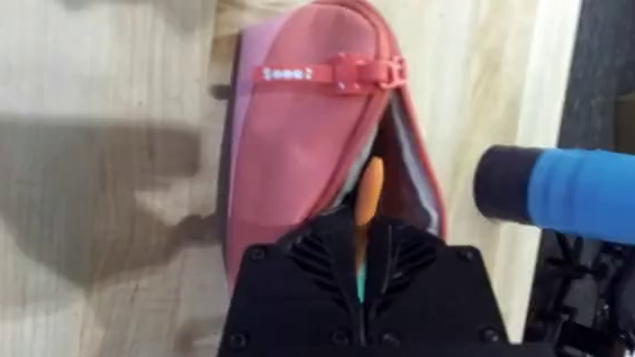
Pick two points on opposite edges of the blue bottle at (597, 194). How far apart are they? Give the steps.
Physical size ≈ 7.0 cm
Edge pixels: (591, 237), (604, 150)
Size in the image = √((604 - 591)² + (237 - 150)²) = 88 px
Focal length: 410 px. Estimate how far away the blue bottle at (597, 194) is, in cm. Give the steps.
Distance from the camera = focal length · physical size / size in the image = 410 · 7.0 / 88 = 32.6 cm
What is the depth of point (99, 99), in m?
0.199
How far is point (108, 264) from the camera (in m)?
0.211
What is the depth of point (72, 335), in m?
0.205
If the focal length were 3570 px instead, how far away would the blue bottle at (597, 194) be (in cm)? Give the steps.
Distance from the camera = focal length · physical size / size in the image = 3570 · 7.0 / 88 = 284.0 cm
